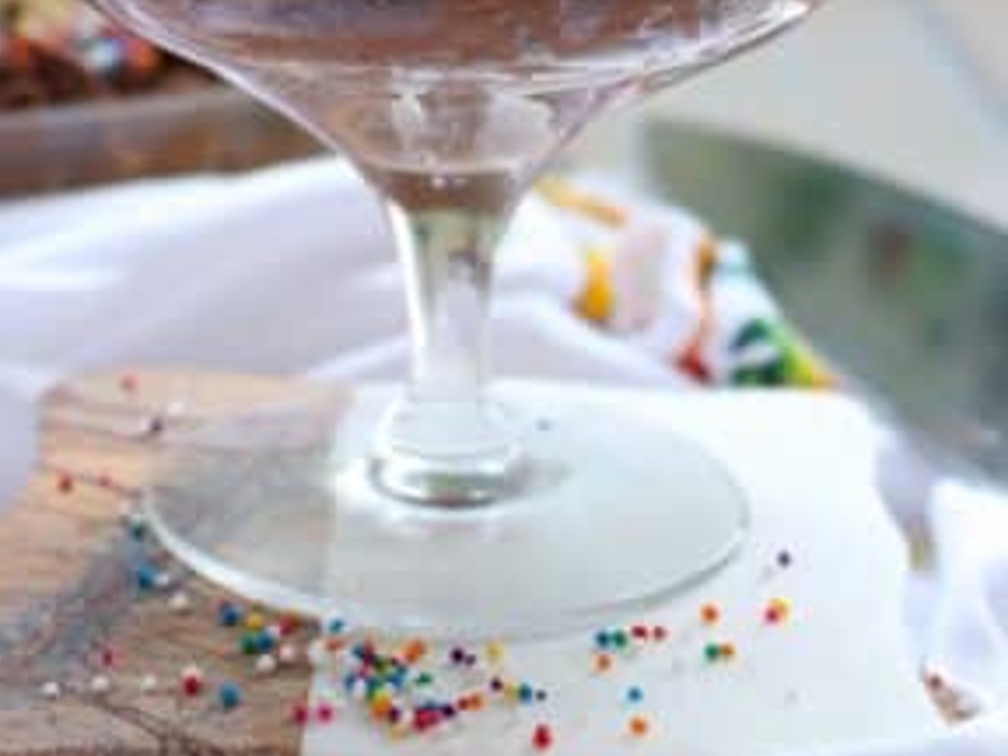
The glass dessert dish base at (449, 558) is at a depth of 0.464 m.
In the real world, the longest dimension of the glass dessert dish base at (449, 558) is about 0.069 m.
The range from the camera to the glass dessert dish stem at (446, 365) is 0.486 m.
